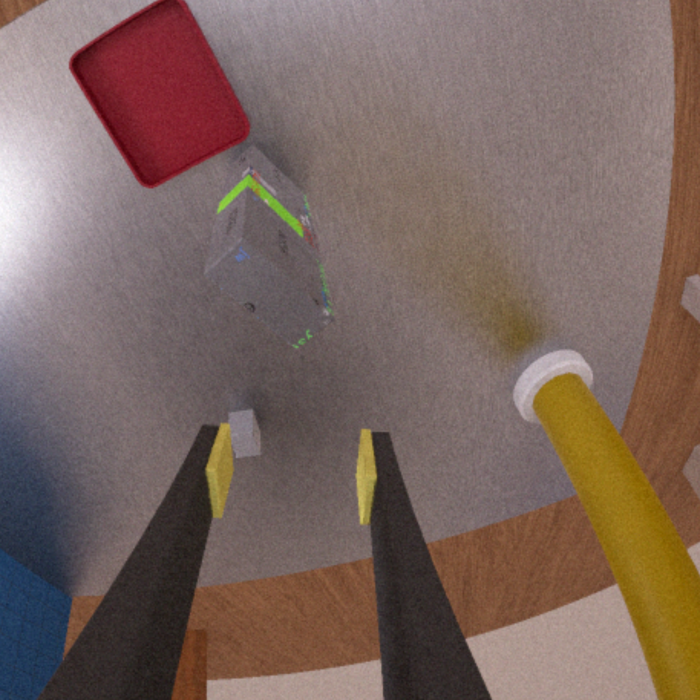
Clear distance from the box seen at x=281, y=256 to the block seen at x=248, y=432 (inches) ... 8
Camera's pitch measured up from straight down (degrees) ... 39
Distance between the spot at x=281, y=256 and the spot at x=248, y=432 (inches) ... 10
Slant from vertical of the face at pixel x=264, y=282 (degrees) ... 90
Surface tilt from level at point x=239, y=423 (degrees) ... 90
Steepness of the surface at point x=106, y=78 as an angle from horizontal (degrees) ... 0
